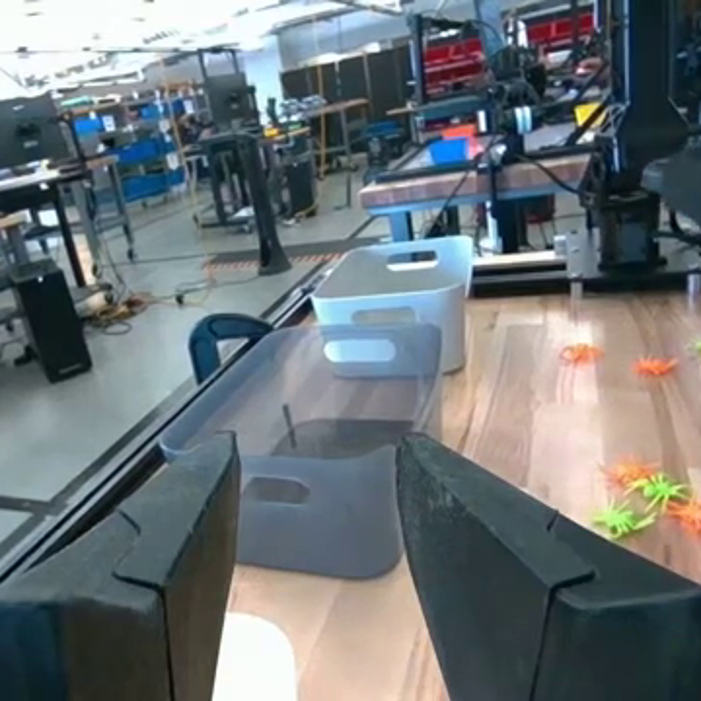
How do I get my jaws over to the green spider at <616, 518>? Need all three directions. A rough figure will do.
Right: 184 mm / down: 150 mm / forward: 203 mm

